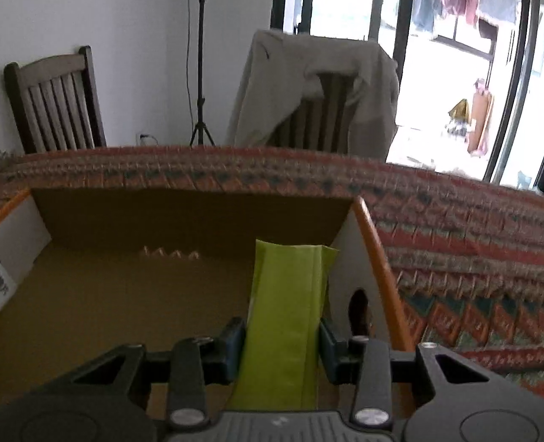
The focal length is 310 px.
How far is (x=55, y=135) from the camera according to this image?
0.763 metres

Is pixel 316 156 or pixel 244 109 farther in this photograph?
pixel 244 109

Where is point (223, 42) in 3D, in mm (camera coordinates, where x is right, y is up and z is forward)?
(-275, 1001, 1531)

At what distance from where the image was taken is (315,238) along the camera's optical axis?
27.3cm

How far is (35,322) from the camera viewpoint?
0.661 feet

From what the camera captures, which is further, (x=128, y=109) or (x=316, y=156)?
(x=128, y=109)

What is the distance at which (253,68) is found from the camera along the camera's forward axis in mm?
955

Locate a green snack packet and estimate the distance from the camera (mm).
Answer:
(287, 309), 128 mm

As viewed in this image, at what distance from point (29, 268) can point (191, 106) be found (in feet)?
5.385

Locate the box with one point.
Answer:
(192, 208)

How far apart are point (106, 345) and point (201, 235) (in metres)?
0.127

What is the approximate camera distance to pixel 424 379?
0.219 feet

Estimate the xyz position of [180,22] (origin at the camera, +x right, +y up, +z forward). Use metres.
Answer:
(-0.516, 1.132, 1.464)

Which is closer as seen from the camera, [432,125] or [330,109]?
[330,109]

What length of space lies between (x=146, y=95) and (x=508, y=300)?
168.5 cm

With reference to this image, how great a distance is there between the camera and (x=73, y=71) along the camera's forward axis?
0.797 metres

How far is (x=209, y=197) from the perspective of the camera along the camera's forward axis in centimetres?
25.6

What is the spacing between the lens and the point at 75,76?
822 millimetres

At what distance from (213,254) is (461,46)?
12.436 ft
